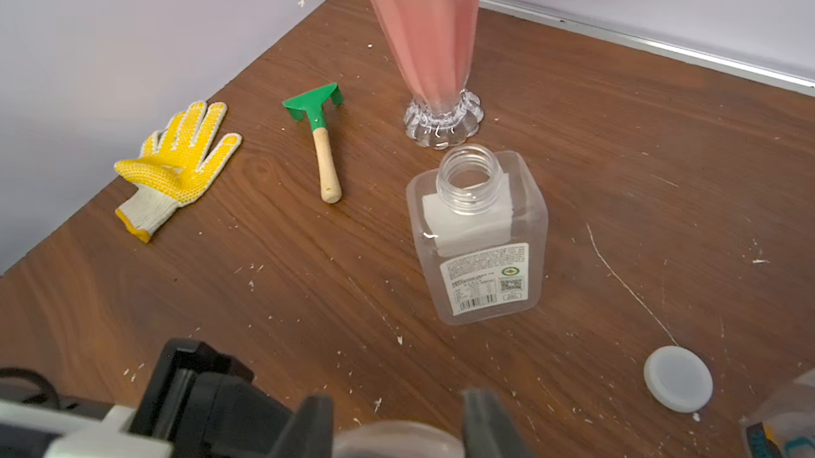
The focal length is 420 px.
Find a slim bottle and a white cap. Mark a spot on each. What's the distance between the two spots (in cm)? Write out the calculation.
Slim bottle: pixel (478, 212), depth ≈ 26.6 cm
White cap: pixel (676, 370), depth ≈ 31.3 cm
Offset in the image plane ≈ 19.2 cm
Depth offset = 31.3 - 26.6 = 4.7 cm
Total distance = sqrt(offset in the image plane^2 + depth offset^2) = sqrt(19.2^2 + 4.7^2) = 19.8 cm
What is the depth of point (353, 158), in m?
0.509
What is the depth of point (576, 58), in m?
0.532
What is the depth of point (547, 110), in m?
0.491
